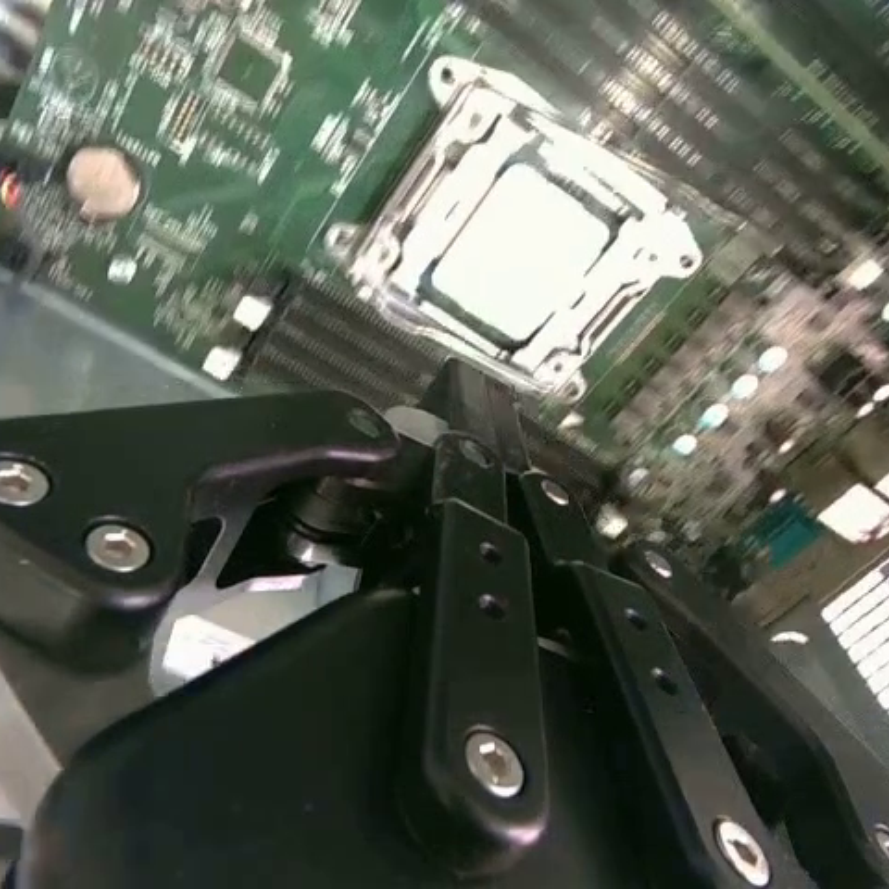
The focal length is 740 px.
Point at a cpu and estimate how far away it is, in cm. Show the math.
Location: (526, 250)
Endpoints: (474, 319), (568, 195)
Size in pixels = √((568 − 474)² + (319 − 195)²) = 156 px
True size ≈ 4.7 cm
Depth = focal length × true size ÷ size in pixels = 740 × 4.7 ÷ 156 = 22.3 cm
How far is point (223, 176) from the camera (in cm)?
21.9
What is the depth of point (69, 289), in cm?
23.7
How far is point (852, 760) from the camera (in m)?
0.090
